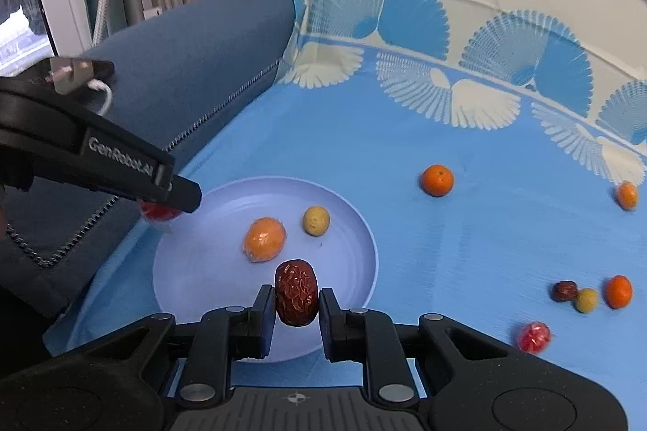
If a crop mistakenly cut the part of the pale blue plate at column 192, row 274 out of the photo, which half was kept, left or right?
=> right
A laser rangefinder at the camera fires one pulse that strikes both the orange fruit at column 263, row 238 and the wrinkled red date. Does the reflection off the orange fruit at column 263, row 238 come back later?
=> yes
If the wrinkled red date were laid flat and centered on top of the orange fruit at column 263, row 238, would it overhang the edges?
=> no
Would the claim that the wrinkled red date is larger than the orange fruit at column 263, row 238 be incorrect for the real objects?
=> yes
If a second camera were placed far out along the first camera's view direction, facing back at it, which object would it see as more distant, the orange fruit at column 263, row 238 or the wrinkled red date?
=> the wrinkled red date
